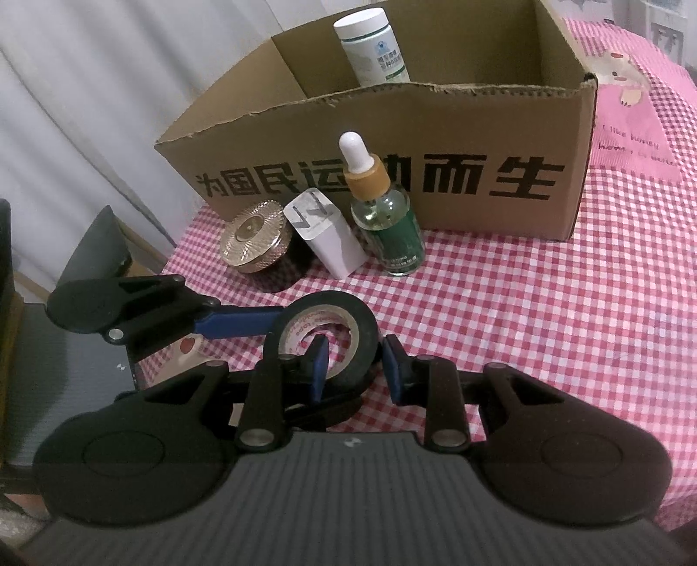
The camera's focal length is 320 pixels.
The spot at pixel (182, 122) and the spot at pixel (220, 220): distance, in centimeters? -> Roughly 11.8 centimeters in a straight line.
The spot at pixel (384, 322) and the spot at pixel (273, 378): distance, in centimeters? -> Roughly 12.3 centimeters in a straight line.
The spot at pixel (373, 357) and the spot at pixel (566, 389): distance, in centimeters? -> Roughly 10.6 centimeters in a straight line.
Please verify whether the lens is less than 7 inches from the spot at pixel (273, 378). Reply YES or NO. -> YES.
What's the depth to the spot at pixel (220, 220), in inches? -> About 13.3 inches.
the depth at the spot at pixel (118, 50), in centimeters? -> It's roughly 70.0 centimeters from the lens.
